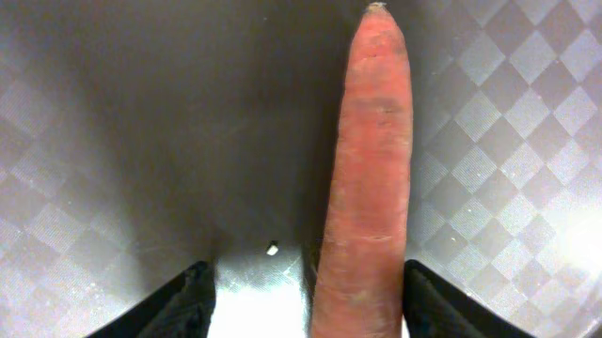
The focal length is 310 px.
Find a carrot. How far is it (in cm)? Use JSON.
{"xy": [360, 268], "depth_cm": 8.0}
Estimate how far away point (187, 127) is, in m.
0.091
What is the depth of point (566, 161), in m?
0.106
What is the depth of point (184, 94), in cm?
8.9
